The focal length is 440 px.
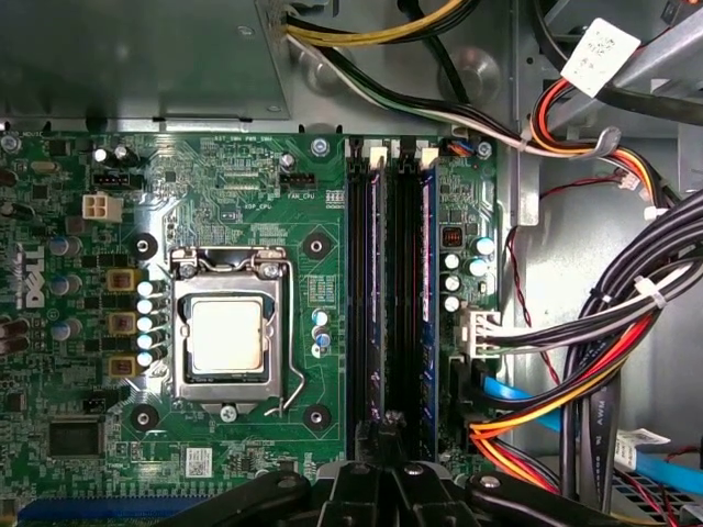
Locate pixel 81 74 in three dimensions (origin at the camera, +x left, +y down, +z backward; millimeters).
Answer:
(94, -69, -151)

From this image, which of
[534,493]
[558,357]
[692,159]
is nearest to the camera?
[534,493]

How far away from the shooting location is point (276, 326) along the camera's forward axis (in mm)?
185

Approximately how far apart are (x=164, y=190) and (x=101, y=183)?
2.4cm

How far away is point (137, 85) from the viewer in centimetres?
16.1

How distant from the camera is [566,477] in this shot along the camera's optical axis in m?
0.147

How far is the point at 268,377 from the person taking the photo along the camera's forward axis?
0.186m

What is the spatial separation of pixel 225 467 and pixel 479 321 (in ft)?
0.413

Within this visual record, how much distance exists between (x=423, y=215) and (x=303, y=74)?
8.9cm

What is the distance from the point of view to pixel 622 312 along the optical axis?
0.141m

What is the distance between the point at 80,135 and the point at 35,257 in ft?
0.184

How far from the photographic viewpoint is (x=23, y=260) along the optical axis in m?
0.186

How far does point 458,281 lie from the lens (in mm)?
183

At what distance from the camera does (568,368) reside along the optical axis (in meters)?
0.154

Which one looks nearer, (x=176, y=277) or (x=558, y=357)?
(x=176, y=277)

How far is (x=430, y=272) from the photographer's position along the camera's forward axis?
6.77 inches

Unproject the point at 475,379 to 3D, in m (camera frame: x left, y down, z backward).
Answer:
(-0.052, 0.046, -0.180)

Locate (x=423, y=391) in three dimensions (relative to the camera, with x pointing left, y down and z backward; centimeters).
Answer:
(-3.1, 5.1, -18.2)

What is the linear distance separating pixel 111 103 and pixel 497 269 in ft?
0.584

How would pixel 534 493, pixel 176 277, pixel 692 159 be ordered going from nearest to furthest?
pixel 534 493 → pixel 692 159 → pixel 176 277

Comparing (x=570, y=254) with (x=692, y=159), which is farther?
(x=570, y=254)

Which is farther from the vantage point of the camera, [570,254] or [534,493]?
[570,254]

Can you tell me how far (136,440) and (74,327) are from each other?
56 millimetres
